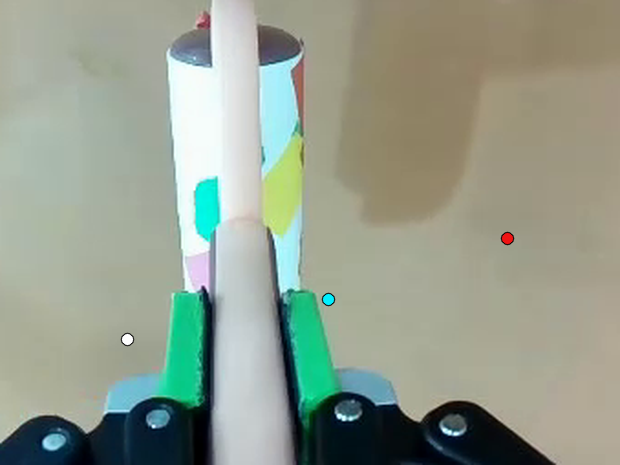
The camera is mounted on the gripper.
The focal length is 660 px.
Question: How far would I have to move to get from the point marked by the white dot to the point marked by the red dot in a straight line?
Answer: 25.6 centimeters.

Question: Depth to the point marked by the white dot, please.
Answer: 42.0 centimeters.

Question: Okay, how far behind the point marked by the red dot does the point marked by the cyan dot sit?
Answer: 5.3 centimeters.

